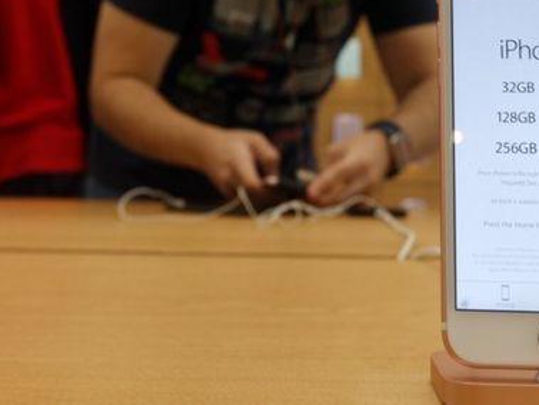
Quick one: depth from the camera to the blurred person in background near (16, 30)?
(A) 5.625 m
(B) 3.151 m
B
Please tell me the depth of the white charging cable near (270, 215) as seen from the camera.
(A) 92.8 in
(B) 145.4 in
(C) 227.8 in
A
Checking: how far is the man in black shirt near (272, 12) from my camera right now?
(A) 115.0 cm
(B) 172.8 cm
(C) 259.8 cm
C
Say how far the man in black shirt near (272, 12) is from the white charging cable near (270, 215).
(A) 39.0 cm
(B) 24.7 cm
A
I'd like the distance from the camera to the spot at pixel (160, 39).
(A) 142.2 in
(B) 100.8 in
B
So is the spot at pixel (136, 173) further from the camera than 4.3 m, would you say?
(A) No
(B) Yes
A
